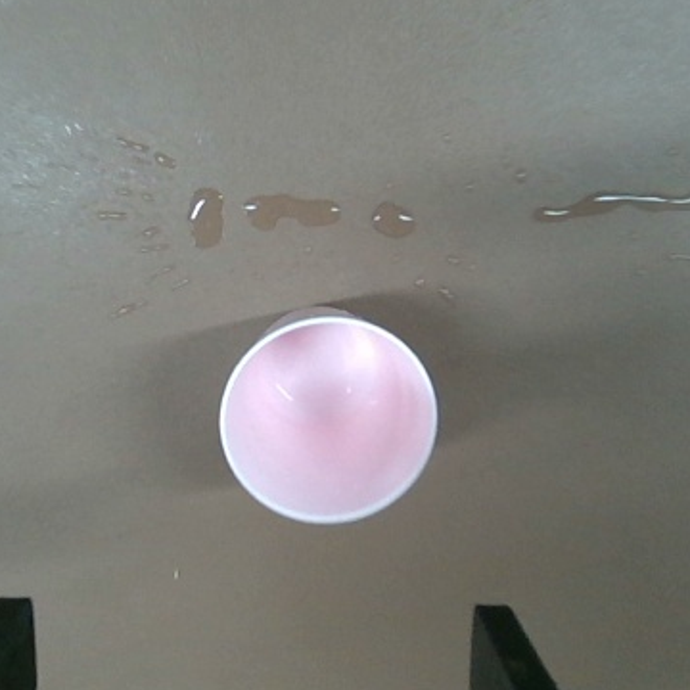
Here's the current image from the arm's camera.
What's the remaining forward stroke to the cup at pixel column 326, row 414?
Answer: approximately 188 mm
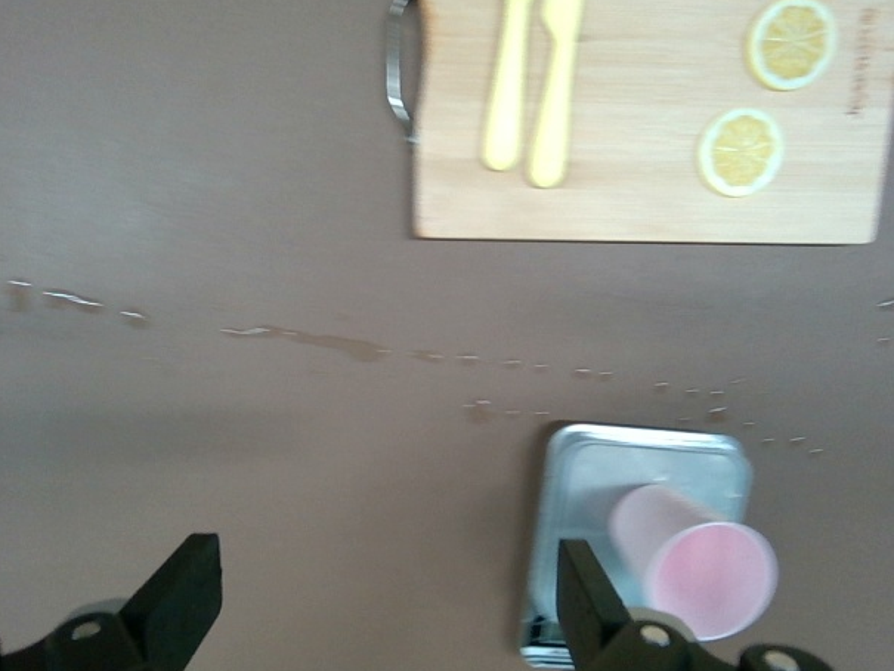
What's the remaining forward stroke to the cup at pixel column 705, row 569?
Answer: approximately 171 mm
